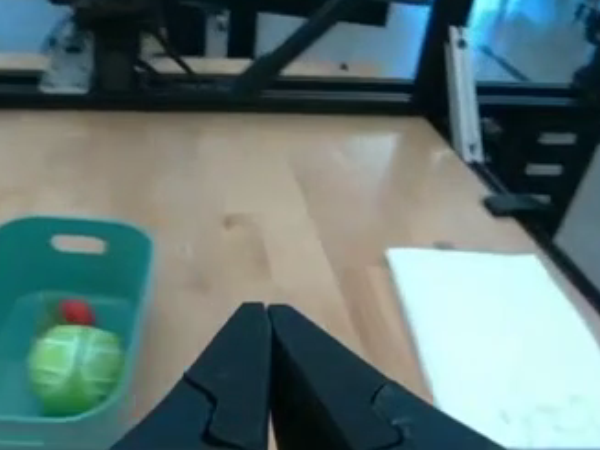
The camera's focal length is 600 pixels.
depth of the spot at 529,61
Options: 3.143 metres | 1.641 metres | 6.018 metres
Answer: 3.143 metres
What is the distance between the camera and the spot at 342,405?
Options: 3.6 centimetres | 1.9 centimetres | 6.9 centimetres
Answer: 6.9 centimetres
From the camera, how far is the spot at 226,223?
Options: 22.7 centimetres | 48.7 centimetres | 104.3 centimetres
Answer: 48.7 centimetres
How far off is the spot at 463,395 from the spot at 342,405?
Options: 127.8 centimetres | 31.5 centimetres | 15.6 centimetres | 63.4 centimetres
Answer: 31.5 centimetres
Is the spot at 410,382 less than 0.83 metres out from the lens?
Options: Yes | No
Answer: Yes
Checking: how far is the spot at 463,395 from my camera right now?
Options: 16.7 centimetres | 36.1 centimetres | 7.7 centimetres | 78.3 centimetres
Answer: 36.1 centimetres
